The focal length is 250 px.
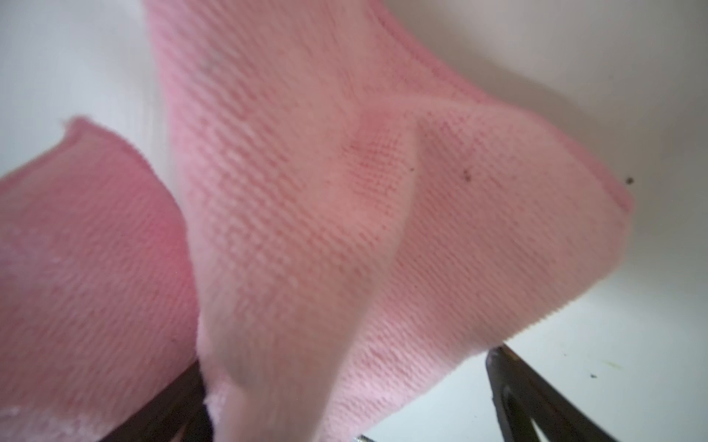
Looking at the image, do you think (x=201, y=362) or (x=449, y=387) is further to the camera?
(x=449, y=387)

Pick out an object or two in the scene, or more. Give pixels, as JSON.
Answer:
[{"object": "cloth", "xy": [306, 192]}]

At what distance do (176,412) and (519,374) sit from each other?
0.328 feet

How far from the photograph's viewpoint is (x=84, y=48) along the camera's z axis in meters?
0.103

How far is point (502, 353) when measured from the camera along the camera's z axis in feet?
0.282

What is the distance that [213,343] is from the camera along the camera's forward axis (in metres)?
0.066

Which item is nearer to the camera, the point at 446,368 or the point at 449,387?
the point at 446,368

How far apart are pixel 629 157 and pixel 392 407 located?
12.2 cm

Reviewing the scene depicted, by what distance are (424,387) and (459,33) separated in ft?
0.377

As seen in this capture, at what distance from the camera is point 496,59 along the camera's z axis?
0.271ft

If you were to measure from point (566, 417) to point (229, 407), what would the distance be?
3.52 inches

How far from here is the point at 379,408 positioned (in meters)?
0.093

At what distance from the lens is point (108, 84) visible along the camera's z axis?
10.8 centimetres

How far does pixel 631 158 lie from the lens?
0.090 meters

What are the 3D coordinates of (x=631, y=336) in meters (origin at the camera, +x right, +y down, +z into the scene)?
(0.139, 0.055, 0.124)

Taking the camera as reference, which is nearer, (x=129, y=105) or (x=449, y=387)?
(x=129, y=105)

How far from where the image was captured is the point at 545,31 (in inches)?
3.06

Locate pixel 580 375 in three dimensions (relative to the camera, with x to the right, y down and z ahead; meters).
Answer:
(0.129, 0.083, 0.141)
